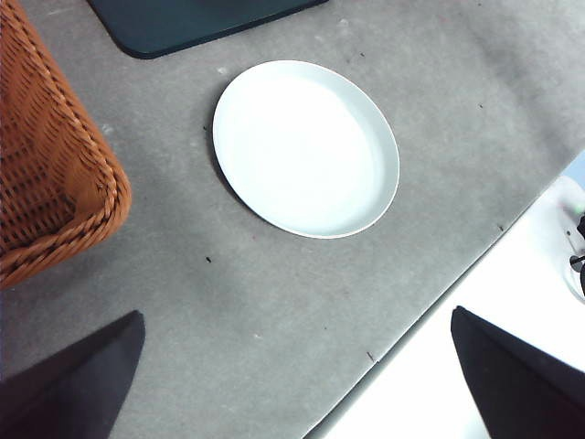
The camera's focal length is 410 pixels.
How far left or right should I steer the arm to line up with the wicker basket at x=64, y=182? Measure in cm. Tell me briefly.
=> About 17.2 centimetres left.
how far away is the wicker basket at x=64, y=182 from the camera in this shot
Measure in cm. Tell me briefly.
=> Depth: 30.3 centimetres.
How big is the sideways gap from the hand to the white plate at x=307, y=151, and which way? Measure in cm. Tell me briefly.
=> About 0.7 centimetres right, I think.
